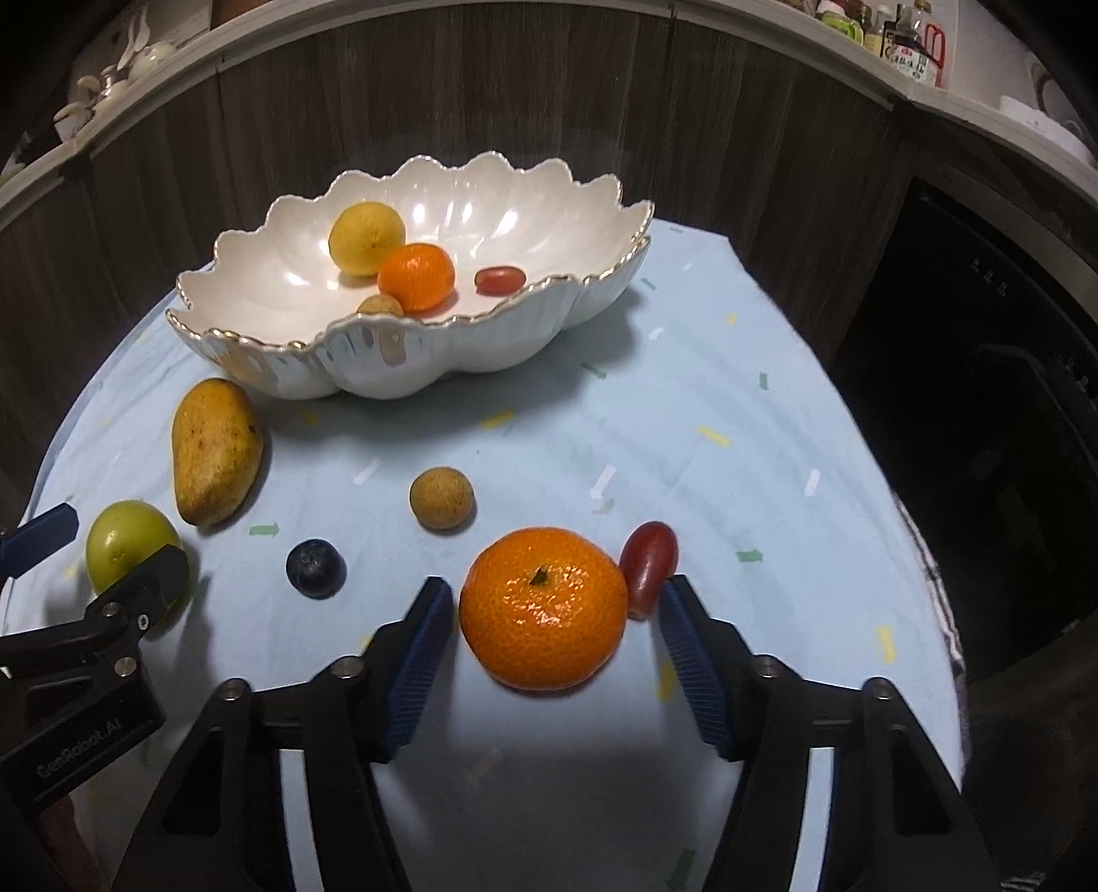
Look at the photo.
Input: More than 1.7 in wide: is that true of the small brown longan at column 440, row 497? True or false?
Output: False.
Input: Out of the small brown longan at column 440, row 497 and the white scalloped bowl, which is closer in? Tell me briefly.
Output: It's the small brown longan.
